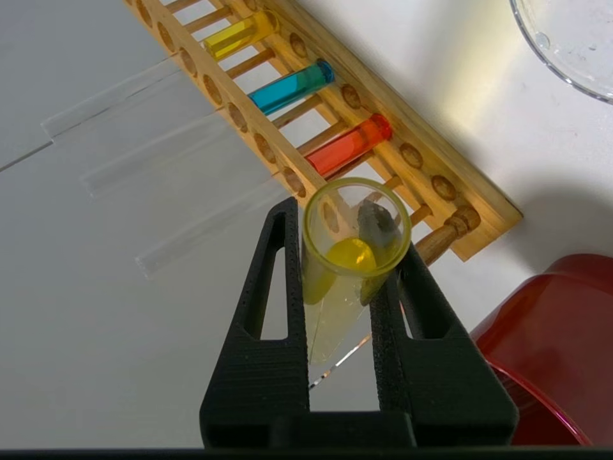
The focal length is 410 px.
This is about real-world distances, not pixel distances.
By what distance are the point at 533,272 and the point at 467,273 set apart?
6.4 cm

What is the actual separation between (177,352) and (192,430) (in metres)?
0.072

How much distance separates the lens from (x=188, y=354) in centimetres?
40.5

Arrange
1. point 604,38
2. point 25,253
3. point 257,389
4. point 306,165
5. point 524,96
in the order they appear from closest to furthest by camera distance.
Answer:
point 257,389 < point 604,38 < point 524,96 < point 306,165 < point 25,253

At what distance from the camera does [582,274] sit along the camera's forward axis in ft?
0.673

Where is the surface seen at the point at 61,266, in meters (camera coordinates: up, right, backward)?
(-0.038, -0.257, -0.423)

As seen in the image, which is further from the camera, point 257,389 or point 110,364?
point 110,364

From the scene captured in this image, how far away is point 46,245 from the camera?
16.88 inches

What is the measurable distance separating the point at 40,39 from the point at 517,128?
1.887 ft

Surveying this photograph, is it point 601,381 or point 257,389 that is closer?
point 257,389

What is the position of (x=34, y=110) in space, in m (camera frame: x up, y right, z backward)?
(0.142, -0.325, -0.479)

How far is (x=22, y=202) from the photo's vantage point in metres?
0.441

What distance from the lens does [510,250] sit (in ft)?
0.880

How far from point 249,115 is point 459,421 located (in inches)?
8.55

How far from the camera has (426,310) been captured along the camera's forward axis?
0.306 feet

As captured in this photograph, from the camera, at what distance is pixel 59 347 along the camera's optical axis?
0.397m

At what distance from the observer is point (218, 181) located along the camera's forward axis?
0.472m

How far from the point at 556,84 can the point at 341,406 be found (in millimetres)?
331

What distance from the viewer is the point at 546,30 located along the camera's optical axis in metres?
0.135

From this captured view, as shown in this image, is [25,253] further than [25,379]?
Yes

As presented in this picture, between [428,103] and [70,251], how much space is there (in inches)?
15.12

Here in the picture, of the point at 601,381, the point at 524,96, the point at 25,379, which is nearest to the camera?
the point at 601,381

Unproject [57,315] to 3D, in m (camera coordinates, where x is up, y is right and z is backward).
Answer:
(-0.087, -0.250, -0.407)
